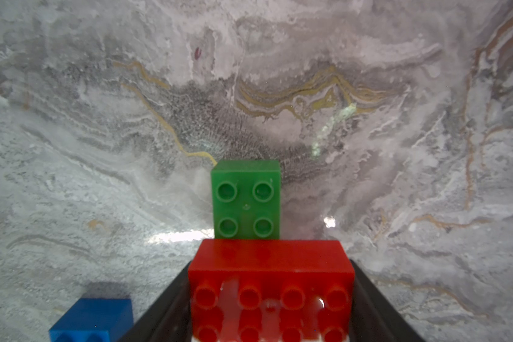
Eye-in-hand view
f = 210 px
If the small green brick @ <246, 199> and the blue brick @ <91, 320> were packed in a box in reverse order from how the photo shows them, which side would the small green brick @ <246, 199> be on, right or left?
left
Shove the blue brick @ <91, 320> toward the small green brick @ <246, 199>: does it go right or left in this picture?
right
Suppose the photo is turned upside down. Does the small green brick @ <246, 199> end up nearer the bottom than the blue brick @ <91, 320>?
yes
After a quarter turn clockwise of the image, which of the small green brick @ <246, 199> or the blue brick @ <91, 320> lies closer to the right edge?
the small green brick
